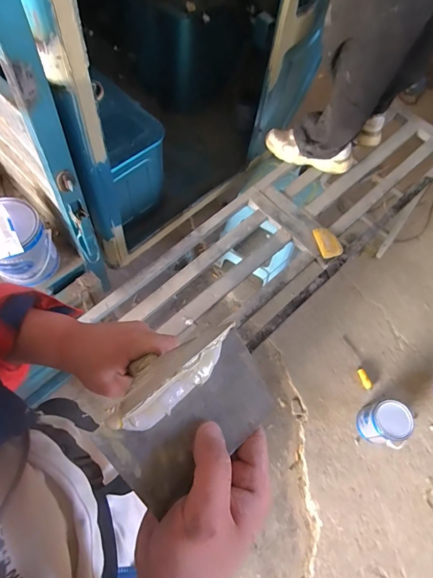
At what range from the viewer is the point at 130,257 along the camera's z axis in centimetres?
132.5

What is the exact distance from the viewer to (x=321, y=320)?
1.78 meters

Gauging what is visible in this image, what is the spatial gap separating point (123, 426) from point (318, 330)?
1.64 m

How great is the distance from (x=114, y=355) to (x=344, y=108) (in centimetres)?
101.1

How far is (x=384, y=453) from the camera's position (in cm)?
156.0

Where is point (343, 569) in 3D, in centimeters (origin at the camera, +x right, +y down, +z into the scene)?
(47.7, 106.2, 133.5)

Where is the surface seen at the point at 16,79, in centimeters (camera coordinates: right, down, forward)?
(-29.3, -30.5, 52.1)

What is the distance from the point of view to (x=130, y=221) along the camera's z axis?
1321 millimetres

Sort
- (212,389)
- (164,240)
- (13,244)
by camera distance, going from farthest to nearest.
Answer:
(164,240), (13,244), (212,389)

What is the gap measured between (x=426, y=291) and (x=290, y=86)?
3.948ft

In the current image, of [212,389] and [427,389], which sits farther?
[427,389]

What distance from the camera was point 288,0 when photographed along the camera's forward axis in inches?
41.21

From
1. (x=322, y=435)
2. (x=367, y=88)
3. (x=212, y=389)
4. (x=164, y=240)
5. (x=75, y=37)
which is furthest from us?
(x=322, y=435)

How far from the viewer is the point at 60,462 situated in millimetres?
343

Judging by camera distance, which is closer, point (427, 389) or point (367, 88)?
point (367, 88)

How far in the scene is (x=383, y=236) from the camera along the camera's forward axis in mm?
1882

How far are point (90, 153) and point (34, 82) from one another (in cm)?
28.8

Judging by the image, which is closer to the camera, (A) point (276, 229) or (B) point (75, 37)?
(B) point (75, 37)

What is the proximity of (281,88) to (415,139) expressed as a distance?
0.54 meters

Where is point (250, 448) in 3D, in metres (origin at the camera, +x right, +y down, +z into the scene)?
(0.023, 0.113, 0.250)

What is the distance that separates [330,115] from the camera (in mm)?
1086

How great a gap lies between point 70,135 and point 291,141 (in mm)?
727

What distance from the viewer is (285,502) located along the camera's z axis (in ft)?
4.71
